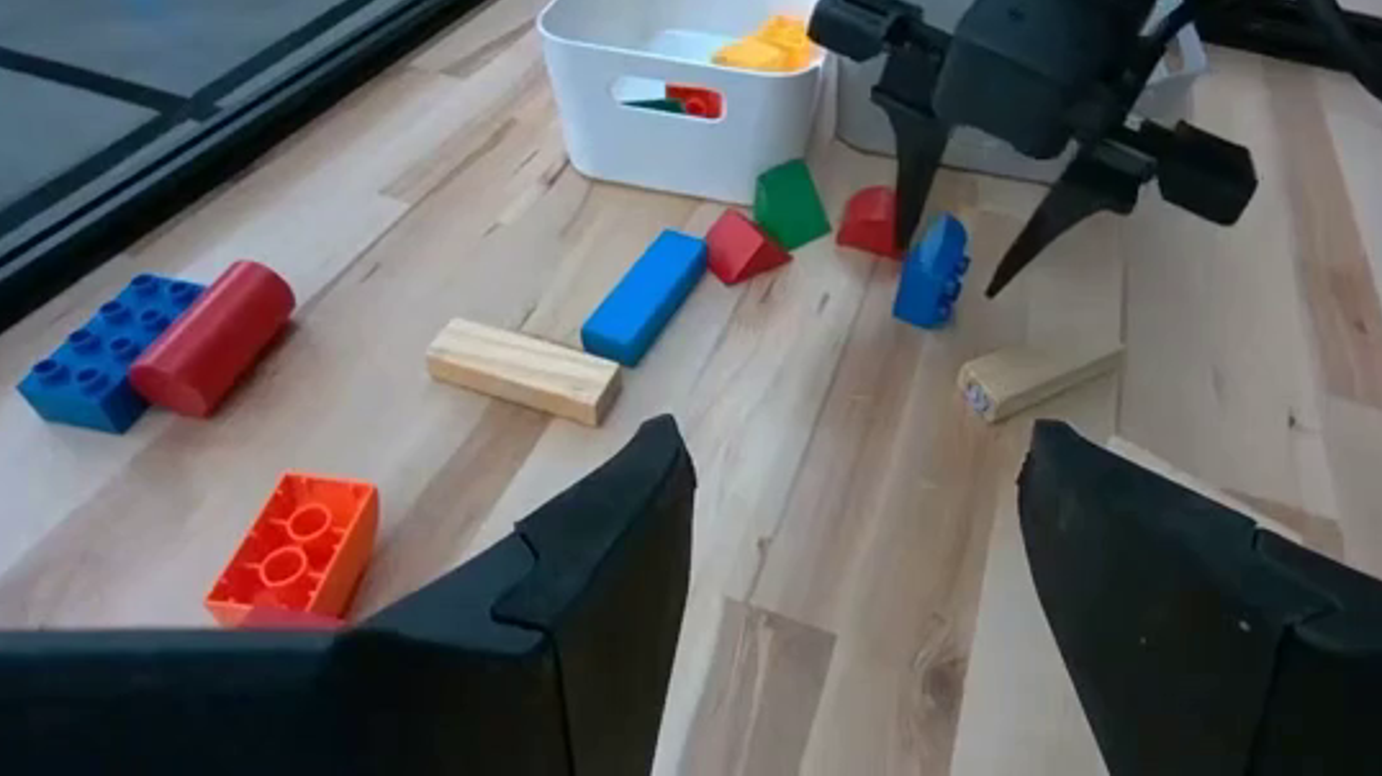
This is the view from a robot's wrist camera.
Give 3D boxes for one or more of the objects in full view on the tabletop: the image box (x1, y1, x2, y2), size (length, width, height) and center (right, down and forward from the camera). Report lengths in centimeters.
- wooden block: [426, 319, 619, 427]; [7.7, 2.4, 1.7]; [-6.7, -0.6, 34.8] cm
- blue rectangular block: [583, 229, 706, 367]; [7.6, 2.6, 1.6]; [-1.8, -3.9, 37.8] cm
- red triangular block: [706, 208, 791, 285]; [3.1, 2.9, 1.9]; [2.4, -6.6, 39.9] cm

